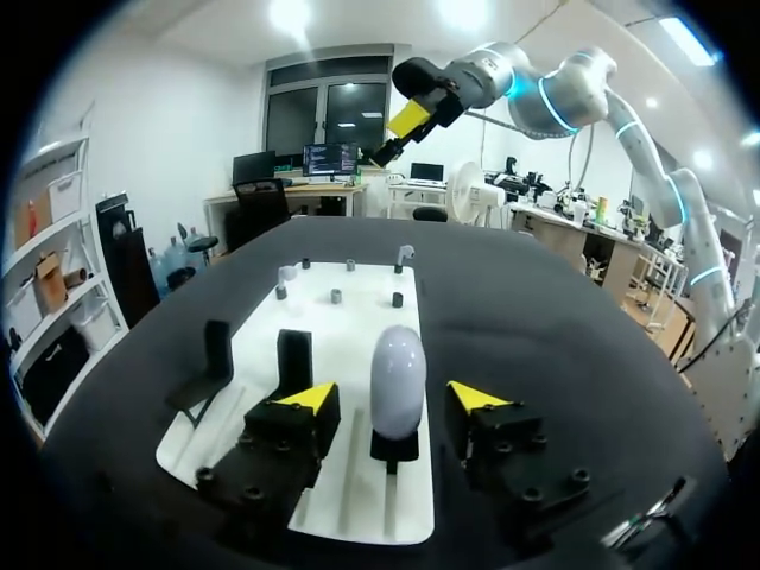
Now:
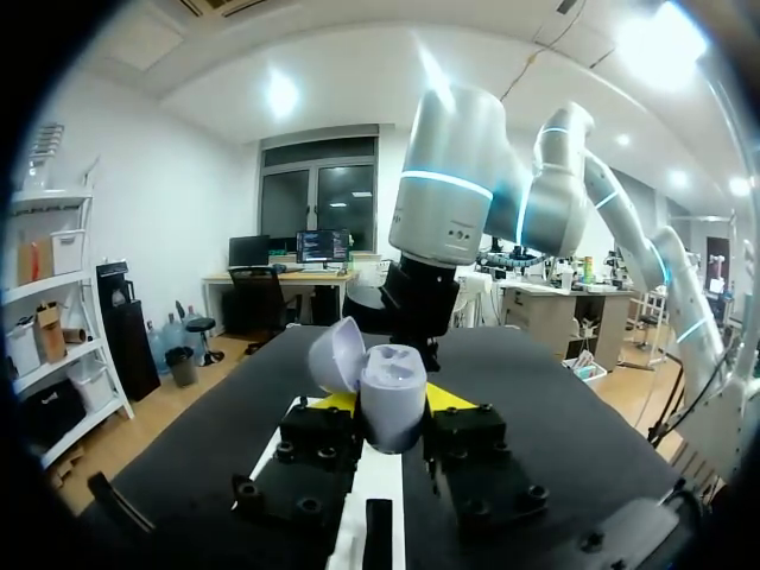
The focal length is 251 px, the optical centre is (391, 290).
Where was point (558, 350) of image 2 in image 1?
hidden
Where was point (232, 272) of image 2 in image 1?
[236, 188]
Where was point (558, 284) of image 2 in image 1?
[570, 217]
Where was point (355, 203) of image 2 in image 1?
[365, 123]
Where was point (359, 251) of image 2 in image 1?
[368, 165]
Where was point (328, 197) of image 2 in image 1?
[337, 115]
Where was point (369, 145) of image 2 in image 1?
[383, 63]
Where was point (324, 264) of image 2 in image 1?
[331, 176]
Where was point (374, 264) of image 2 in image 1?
[383, 178]
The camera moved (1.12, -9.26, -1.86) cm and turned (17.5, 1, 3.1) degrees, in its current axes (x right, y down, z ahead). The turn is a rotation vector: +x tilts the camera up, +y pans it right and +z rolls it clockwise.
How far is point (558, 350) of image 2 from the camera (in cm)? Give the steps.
Same point in image 1: hidden, so can't triangulate
Depth by eye ≈ 138.9 cm
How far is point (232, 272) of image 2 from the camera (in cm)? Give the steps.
Same point in image 1: (236, 188)
Lens distortion: too large to triangulate
Depth by eye ≈ 172.0 cm
